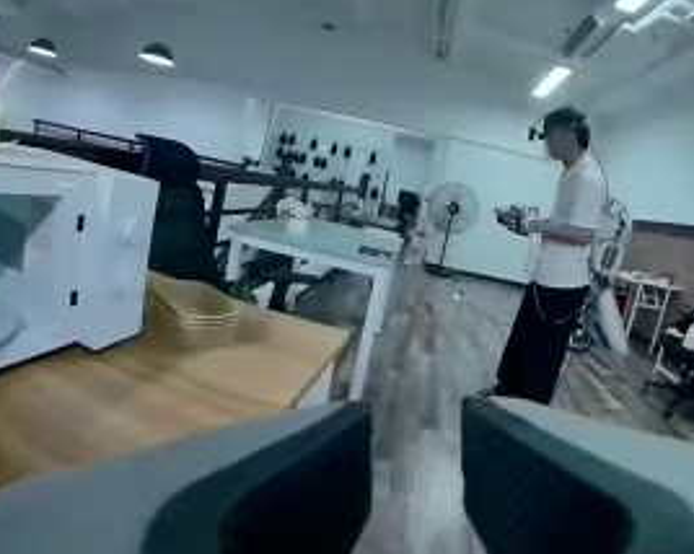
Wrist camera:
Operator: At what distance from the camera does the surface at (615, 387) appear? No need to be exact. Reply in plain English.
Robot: The surface at (615, 387) sits about 2.6 m away.
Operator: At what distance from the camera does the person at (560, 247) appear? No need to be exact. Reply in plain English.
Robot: The person at (560, 247) sits about 1.6 m away.
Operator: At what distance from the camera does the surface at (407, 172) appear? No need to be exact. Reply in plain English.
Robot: The surface at (407, 172) sits about 4.9 m away.
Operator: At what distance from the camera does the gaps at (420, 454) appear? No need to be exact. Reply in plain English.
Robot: The gaps at (420, 454) sits about 1.6 m away.
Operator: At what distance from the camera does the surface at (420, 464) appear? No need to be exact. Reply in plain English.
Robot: The surface at (420, 464) sits about 1.6 m away.
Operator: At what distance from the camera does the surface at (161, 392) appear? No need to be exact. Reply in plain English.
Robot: The surface at (161, 392) sits about 0.5 m away.
